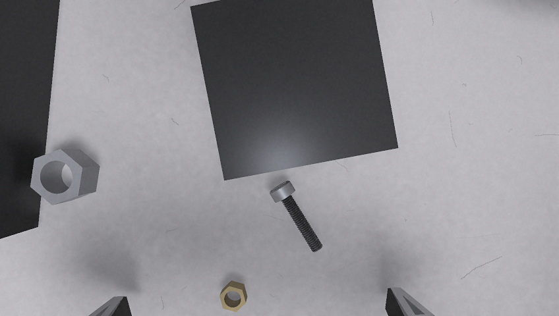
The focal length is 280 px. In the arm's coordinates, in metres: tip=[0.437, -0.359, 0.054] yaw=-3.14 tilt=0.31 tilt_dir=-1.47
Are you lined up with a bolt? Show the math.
Bolt: pixel (296, 213)
Going straight down, the gripper lands at: (260, 291)
Gap right in the picture ≈ 0.016 m
Gap up in the picture ≈ 0.034 m
Picture right, in the arm's axes = (cos(yaw), sin(yaw)) = (cos(-3.14), sin(-3.14)) = (-1.000, -0.002)
Picture up, in the arm's axes = (-sin(yaw), cos(yaw)) = (0.002, -1.000)
Move = gap right × picture right + gap up × picture up = 0.016 × (-1.000, -0.002) + 0.034 × (0.002, -1.000) = (-0.016, -0.034) m
Goal = tip + move = (0.437, -0.359) + (-0.016, -0.034) = (0.421, -0.393) m
Length of the move = √((-0.016)² + (-0.034)²) = 0.038 m
Lined up (within 0.02 m)? 0.038 ≥ 0.02, so no
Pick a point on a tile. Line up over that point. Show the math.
Tile: pixel (293, 82)
Going straight down, the gripper lands at: (260, 291)
Gap right in the picture ≈ 0.016 m
Gap up in the picture ≈ 0.086 m
Picture right, in the arm's axes = (cos(yaw), sin(yaw)) = (cos(-3.14), sin(-3.14)) = (-1.000, -0.002)
Picture up, in the arm's axes = (-sin(yaw), cos(yaw)) = (0.002, -1.000)
Move = gap right × picture right + gap up × picture up = 0.016 × (-1.000, -0.002) + 0.086 × (0.002, -1.000) = (-0.016, -0.086) m
Goal = tip + move = (0.437, -0.359) + (-0.016, -0.086) = (0.421, -0.445) m
Length of the move = √((-0.016)² + (-0.086)²) = 0.087 m
Lined up before moving (within 0.02 m)? 0.087 ≥ 0.02, so no
